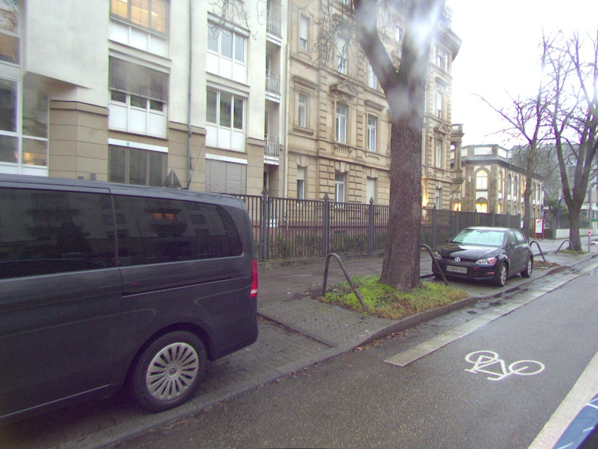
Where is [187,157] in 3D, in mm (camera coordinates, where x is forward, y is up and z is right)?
(14795, 2561, -4451)

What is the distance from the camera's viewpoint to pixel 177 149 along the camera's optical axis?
14.5 meters

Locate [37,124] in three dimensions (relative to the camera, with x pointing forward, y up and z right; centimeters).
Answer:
(1430, 370, -1006)

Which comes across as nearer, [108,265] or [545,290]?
[108,265]

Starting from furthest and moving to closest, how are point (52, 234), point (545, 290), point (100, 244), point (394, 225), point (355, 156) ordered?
point (355, 156)
point (545, 290)
point (394, 225)
point (100, 244)
point (52, 234)

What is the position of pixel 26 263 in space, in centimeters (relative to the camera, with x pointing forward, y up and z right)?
(242, -24, -176)

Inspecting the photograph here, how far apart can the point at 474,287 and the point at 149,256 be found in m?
7.96

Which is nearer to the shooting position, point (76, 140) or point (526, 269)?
point (526, 269)

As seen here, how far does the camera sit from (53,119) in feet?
39.6

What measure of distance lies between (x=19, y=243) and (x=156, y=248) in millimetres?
894

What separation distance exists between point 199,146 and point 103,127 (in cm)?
360

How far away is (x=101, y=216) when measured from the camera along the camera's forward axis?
9.10 ft

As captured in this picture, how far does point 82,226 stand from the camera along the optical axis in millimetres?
2691

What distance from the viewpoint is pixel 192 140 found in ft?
49.2

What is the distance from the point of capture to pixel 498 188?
39544 mm

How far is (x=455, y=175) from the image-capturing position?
31530mm

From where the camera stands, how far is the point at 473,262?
9.23m

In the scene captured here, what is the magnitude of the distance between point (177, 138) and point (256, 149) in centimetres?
382

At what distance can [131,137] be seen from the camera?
13.4 meters

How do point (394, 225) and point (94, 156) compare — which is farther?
point (94, 156)

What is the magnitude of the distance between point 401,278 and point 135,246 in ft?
17.2

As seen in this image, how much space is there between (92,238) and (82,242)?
0.09m

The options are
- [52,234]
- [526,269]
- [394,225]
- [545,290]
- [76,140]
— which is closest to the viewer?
[52,234]
